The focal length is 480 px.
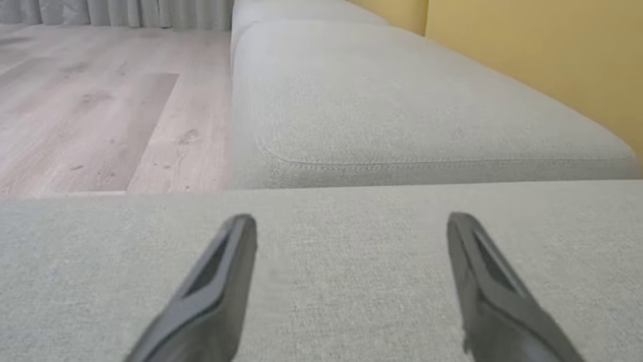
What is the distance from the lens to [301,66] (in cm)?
85.8

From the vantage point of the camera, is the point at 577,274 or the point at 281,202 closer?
the point at 577,274

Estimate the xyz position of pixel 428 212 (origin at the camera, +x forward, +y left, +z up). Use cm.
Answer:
(35.2, -7.9, -2.4)

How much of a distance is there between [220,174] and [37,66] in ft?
4.978

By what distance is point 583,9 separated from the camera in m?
0.822

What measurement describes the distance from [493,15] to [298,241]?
1.029 metres

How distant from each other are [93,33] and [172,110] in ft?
5.788

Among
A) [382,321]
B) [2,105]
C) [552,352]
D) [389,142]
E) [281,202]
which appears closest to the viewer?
[552,352]

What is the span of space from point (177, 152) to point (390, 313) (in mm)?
1258

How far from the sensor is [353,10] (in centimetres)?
193.3

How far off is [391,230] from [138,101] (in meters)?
1.729

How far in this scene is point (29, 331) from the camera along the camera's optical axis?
0.226 meters

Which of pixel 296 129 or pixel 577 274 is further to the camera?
pixel 296 129

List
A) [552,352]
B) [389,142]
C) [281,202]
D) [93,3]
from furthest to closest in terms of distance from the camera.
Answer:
[93,3], [389,142], [281,202], [552,352]

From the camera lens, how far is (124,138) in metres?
1.501

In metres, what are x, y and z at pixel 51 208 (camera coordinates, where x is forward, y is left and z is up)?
(0.358, 0.197, -0.020)

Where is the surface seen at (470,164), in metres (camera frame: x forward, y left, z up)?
(0.571, -0.180, 0.020)

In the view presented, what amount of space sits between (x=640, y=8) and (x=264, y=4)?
1.443 metres

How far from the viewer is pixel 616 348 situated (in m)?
0.217

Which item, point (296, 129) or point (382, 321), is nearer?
point (382, 321)

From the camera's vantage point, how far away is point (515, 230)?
0.322m

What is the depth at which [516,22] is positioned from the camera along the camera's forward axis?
103.6 cm

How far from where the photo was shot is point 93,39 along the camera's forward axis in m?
2.933
